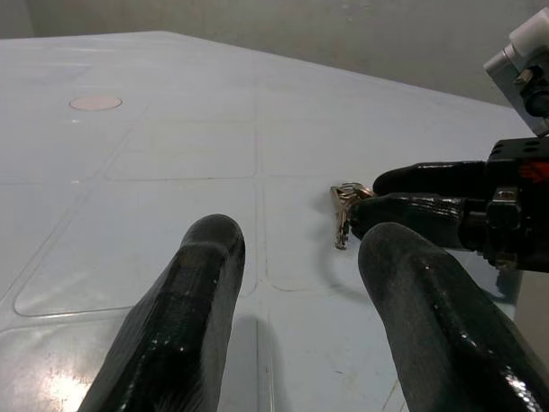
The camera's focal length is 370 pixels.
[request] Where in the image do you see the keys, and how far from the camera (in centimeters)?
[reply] (345, 211), 21.1 cm
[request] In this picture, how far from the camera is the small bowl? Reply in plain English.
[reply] This image doesn't seem to have a small bowl in it.
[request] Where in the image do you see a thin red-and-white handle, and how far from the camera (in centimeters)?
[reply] I can't answer that: there isn't a thin red-and-white handle in the photo.
